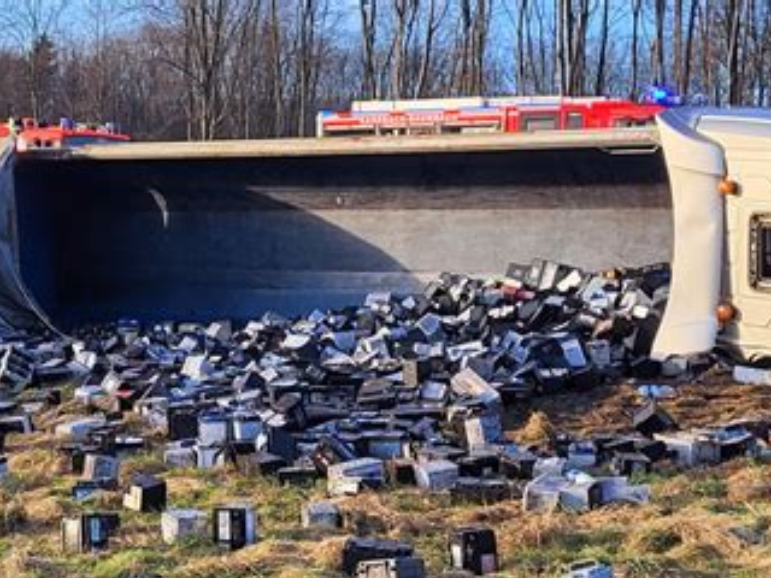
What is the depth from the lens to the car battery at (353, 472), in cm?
637.5
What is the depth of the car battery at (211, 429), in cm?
745.3
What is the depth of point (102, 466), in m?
6.695
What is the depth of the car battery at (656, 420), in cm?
761.3
